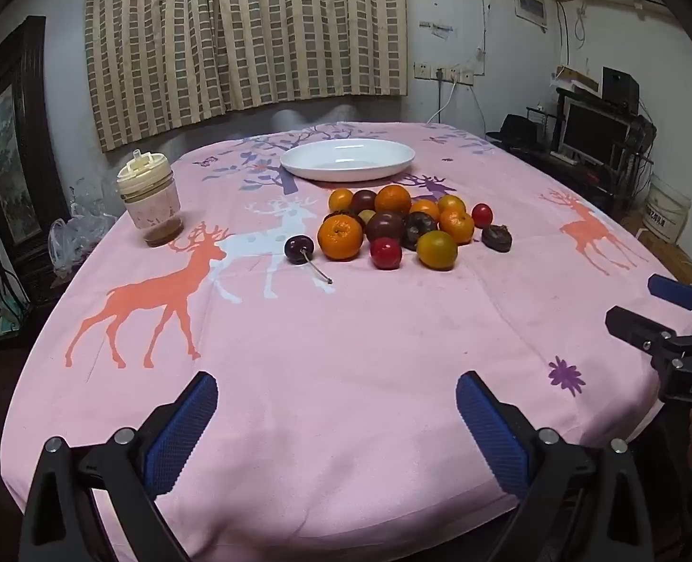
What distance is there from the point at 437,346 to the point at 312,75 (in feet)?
3.893

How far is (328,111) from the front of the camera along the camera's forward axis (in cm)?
115.1

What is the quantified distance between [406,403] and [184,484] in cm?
14.5

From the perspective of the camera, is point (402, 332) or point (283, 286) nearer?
point (402, 332)

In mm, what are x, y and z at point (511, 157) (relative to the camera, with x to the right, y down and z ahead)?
(399, -298, 577)

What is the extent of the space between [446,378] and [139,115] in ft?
4.543

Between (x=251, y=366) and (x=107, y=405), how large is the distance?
13.2 centimetres

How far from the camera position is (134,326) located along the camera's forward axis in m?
0.227

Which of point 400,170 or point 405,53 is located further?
point 405,53

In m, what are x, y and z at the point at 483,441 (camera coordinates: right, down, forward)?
(0.048, 0.054, 0.082)

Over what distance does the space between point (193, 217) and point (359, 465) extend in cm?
40.2

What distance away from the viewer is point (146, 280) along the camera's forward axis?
284 millimetres

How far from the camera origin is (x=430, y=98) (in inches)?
46.53

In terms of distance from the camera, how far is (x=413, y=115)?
4.027 feet

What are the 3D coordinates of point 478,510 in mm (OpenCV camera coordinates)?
(71, 119, 106)

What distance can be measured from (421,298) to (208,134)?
1.265 meters

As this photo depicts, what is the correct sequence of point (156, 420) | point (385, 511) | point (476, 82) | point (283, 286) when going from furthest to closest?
1. point (476, 82)
2. point (283, 286)
3. point (385, 511)
4. point (156, 420)

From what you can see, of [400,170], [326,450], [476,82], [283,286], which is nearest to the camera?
[326,450]

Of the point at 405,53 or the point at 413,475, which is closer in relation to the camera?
the point at 413,475

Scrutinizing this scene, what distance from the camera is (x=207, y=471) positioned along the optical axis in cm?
12.7

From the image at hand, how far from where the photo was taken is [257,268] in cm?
28.6

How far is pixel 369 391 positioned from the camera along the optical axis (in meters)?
0.175

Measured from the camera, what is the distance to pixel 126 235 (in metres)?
0.371
